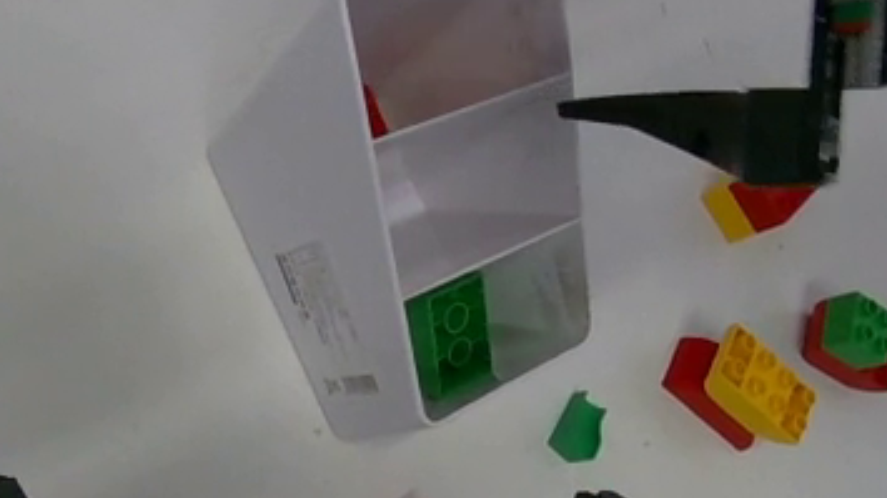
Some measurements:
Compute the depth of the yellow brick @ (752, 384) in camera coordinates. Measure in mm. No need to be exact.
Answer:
The yellow brick @ (752, 384) appears at a camera distance of 481 mm.
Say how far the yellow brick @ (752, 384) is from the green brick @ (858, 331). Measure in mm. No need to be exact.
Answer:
The Euclidean distance from the yellow brick @ (752, 384) to the green brick @ (858, 331) measures 95 mm.
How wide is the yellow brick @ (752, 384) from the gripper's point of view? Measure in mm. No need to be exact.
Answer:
The span of the yellow brick @ (752, 384) from edge to edge is 36 mm.
